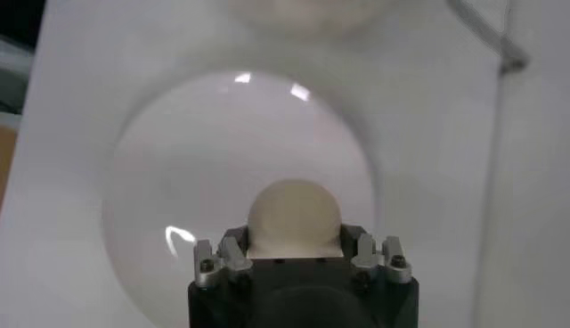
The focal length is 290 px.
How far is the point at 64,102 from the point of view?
34.7 cm

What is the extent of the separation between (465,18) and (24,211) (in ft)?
2.018

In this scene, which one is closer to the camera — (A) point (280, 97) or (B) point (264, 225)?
(B) point (264, 225)

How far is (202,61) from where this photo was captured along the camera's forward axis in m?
0.367

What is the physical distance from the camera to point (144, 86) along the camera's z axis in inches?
14.10

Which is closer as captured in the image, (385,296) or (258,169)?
(385,296)

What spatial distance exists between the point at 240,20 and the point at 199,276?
1.105ft

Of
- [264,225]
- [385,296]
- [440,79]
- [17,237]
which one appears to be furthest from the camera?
[440,79]

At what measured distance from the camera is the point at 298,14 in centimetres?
38.2

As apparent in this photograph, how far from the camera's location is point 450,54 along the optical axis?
15.86 inches

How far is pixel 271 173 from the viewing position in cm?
36.6

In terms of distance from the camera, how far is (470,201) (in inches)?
15.59

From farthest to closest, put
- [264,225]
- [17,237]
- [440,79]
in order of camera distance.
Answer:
[440,79], [17,237], [264,225]

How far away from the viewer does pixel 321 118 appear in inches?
14.16

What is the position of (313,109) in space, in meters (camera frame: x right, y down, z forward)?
(0.032, -0.073, 0.358)

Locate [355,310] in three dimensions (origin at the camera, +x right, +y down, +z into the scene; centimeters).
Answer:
(2.8, 5.8, 11.9)

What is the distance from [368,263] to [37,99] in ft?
1.346

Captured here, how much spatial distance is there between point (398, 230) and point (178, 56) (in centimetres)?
35.8

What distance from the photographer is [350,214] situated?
1.210 feet

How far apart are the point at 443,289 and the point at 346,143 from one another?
0.772 ft

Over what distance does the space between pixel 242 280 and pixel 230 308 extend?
18 mm

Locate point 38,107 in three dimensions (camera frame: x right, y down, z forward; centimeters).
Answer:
(-29.4, -7.3, 34.4)

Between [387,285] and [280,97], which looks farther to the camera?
[280,97]
